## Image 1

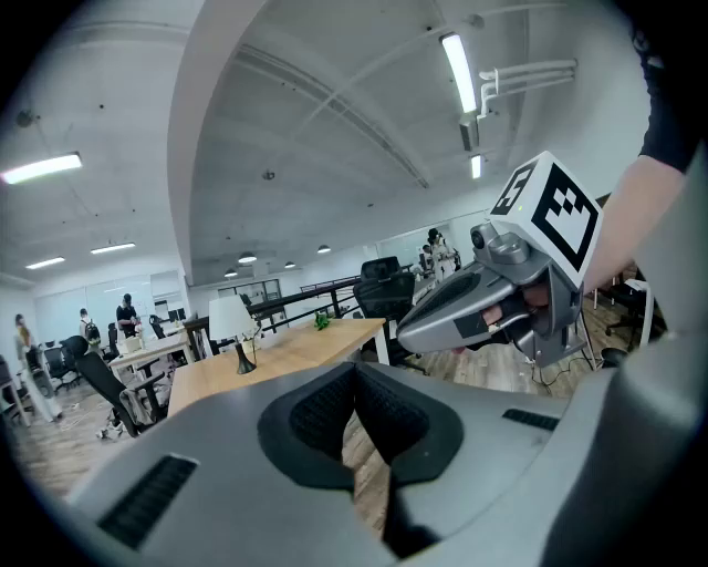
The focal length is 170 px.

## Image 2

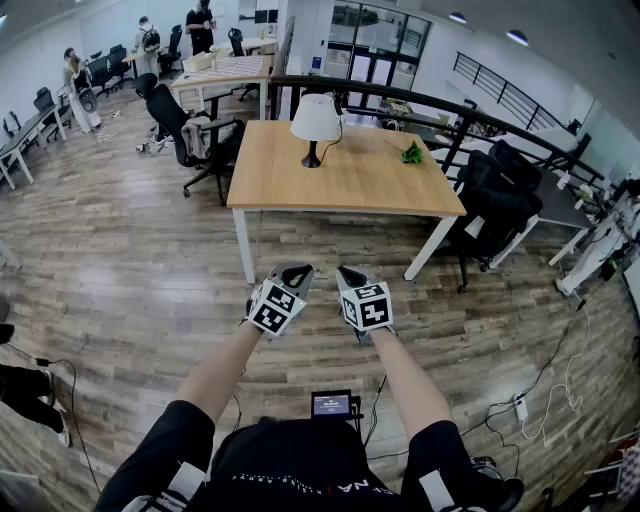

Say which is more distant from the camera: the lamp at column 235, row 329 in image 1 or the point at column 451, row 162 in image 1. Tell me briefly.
Probably the point at column 451, row 162 in image 1.
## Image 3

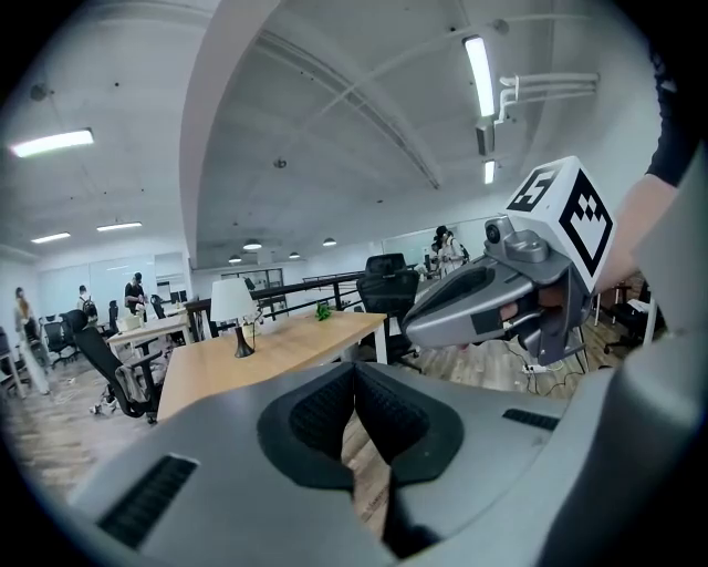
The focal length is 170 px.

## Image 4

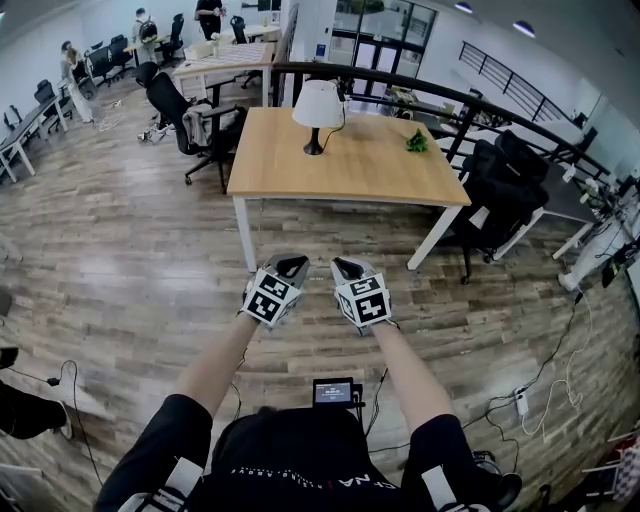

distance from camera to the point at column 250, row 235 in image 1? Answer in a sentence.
That's 5.64 meters.
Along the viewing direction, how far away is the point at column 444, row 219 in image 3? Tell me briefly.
5.11 meters, roughly.
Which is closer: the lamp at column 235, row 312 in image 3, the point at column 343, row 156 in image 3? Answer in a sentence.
It's the lamp at column 235, row 312 in image 3.
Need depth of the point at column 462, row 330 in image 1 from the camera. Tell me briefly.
0.11 meters from the camera.
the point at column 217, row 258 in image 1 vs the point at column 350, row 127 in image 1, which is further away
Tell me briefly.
Probably the point at column 217, row 258 in image 1.
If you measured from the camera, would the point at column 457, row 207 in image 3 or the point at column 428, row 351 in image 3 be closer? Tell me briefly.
The point at column 428, row 351 in image 3, I think.
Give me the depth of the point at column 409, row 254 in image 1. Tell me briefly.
Roughly 6.06 meters from the viewpoint.
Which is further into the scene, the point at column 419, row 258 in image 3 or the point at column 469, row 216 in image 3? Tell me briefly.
the point at column 419, row 258 in image 3
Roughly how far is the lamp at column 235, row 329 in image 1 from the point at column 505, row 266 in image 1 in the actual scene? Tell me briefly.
0.85 meters or so.
